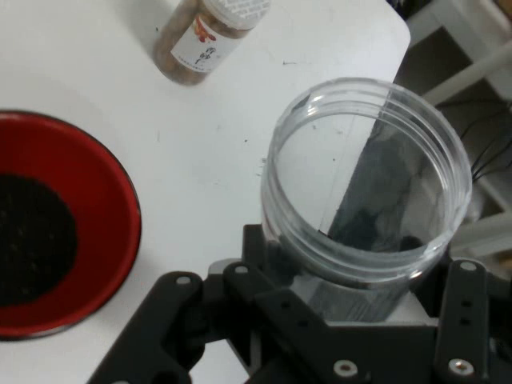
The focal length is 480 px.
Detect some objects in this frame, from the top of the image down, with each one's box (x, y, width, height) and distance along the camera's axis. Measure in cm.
1. spice jar: [154, 0, 116, 85], 42.6 cm
2. red bowl: [0, 111, 141, 227], 37.2 cm

